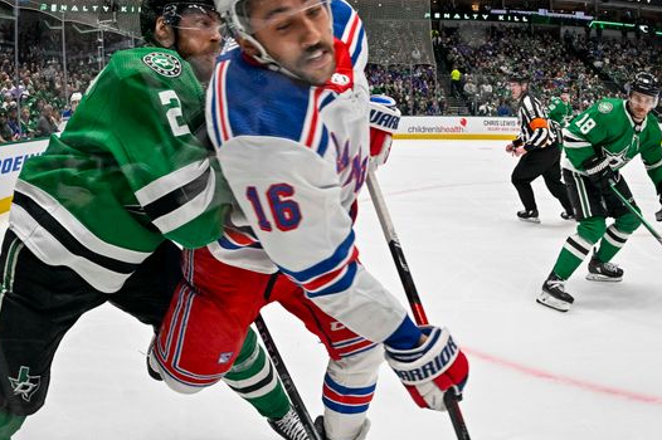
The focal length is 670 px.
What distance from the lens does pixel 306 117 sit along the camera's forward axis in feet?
3.69

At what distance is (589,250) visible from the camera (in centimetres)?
351

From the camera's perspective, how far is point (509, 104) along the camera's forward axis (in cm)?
1511

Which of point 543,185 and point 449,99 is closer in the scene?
point 543,185

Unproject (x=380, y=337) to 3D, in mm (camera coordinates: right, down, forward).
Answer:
(91, 218, 1254)

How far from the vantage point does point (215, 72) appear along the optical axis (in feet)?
3.86

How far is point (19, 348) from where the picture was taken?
1.30m

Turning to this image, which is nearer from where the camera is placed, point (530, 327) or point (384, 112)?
point (384, 112)

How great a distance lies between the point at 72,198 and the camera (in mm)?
1241

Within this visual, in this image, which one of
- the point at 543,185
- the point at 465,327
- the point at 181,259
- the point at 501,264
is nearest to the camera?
the point at 181,259

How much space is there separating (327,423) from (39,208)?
935mm

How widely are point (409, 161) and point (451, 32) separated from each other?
1859cm

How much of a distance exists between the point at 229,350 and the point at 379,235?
11.5 feet

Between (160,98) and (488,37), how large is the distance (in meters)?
27.3

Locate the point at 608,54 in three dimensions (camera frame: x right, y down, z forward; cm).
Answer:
(1093, -655, 2694)

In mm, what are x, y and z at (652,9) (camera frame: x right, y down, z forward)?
(13581, -8941, 28960)

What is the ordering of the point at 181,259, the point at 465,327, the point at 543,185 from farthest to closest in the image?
the point at 543,185, the point at 465,327, the point at 181,259

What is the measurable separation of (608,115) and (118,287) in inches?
119

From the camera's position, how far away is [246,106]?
43.7 inches

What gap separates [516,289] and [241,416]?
82.4 inches

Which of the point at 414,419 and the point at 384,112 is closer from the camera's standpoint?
the point at 384,112

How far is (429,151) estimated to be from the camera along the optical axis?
443 inches

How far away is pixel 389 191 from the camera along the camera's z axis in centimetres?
664
